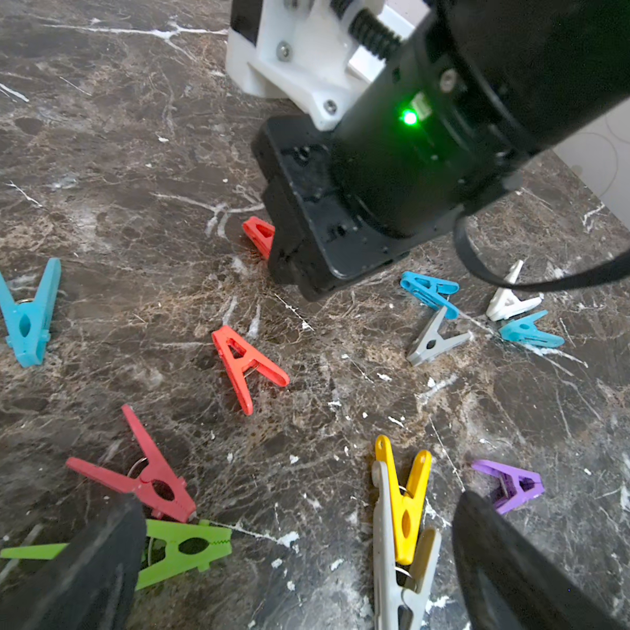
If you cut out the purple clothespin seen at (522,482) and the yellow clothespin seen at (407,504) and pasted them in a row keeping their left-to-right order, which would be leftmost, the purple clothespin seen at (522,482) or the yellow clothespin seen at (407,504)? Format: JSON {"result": "the yellow clothespin"}
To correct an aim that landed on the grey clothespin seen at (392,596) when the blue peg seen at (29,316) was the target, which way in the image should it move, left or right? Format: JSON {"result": "left"}
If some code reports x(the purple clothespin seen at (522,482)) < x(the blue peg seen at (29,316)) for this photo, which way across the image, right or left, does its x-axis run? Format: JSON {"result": "left"}
